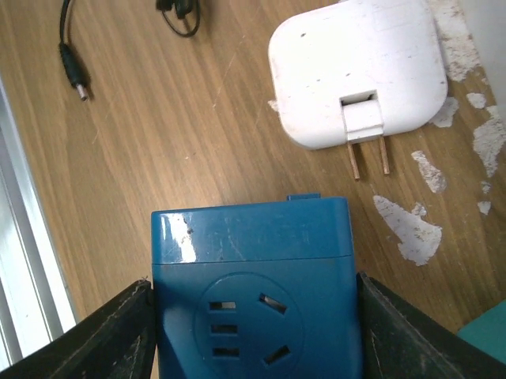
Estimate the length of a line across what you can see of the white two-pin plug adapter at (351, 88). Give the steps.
True span ≈ 6.4 cm
Opposite edges: (277, 103), (443, 71)
Span in pixels = √((443 - 277)² + (103 - 71)²) = 169 px
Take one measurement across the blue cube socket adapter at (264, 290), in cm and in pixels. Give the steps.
True span ≈ 5.7 cm
Opposite edges: (155, 298), (356, 284)
Span in pixels = √((356 - 155)² + (298 - 284)²) = 201 px
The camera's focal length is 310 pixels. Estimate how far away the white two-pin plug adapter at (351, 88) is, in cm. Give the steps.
Depth = focal length · true span / span in pixels = 310 · 6.4 / 169 = 11.7 cm
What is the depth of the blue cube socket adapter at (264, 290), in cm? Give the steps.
Depth = focal length · true span / span in pixels = 310 · 5.7 / 201 = 8.8 cm
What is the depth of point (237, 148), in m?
0.148
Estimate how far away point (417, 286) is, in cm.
12.9
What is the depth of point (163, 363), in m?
0.086
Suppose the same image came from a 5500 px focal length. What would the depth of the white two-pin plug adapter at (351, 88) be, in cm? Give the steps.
Depth = focal length · true span / span in pixels = 5500 · 6.4 / 169 = 208.3 cm
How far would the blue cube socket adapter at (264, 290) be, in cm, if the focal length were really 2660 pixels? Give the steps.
Depth = focal length · true span / span in pixels = 2660 · 5.7 / 201 = 75.4 cm
